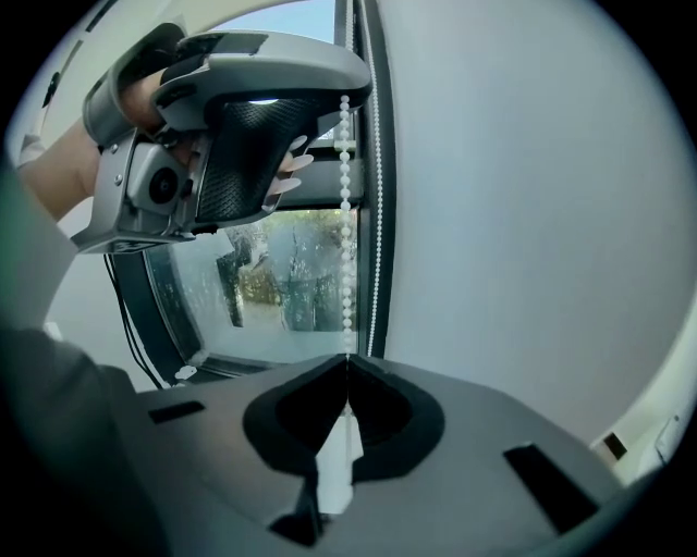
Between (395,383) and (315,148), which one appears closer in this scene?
(395,383)

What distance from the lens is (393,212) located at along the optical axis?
7.79 inches

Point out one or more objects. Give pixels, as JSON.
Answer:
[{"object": "chain", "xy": [344, 217]}]

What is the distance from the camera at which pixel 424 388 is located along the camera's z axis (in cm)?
6.1

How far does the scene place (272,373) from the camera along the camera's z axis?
7.4cm

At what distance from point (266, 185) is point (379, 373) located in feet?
0.400

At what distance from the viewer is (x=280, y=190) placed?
0.090 meters

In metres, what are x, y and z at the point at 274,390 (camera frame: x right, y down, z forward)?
(-0.033, 0.050, 0.060)

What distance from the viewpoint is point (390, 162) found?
0.178 metres

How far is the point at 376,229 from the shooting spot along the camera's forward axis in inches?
8.05

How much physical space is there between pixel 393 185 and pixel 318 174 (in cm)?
11.9

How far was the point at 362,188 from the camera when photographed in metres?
0.237

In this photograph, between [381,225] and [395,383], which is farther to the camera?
[381,225]

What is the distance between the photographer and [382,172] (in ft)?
0.592

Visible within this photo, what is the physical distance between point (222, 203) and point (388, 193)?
17.7cm

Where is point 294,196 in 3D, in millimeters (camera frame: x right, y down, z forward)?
(-87, -127, 239)

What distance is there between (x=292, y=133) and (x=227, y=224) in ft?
0.218
